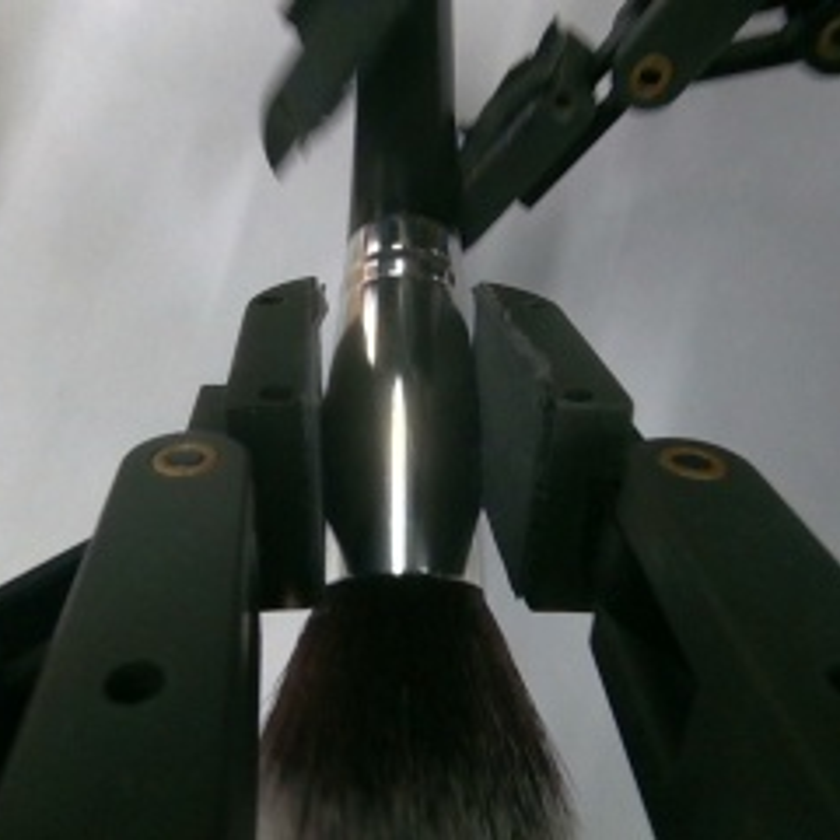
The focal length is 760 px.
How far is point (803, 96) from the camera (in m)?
0.178
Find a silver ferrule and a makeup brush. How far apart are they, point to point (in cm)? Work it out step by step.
Silver ferrule: at (400, 470), depth ≈ 9.4 cm
Makeup brush: at (407, 754), depth ≈ 7.8 cm
Gap across the image ≈ 2.8 cm
Depth gap = 9.4 - 7.8 = 1.6 cm
Distance = sqrt(gap across the image^2 + depth gap^2) = sqrt(2.8^2 + 1.6^2) = 3.2 cm
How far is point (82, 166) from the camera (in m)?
0.187
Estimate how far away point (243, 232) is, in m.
0.181
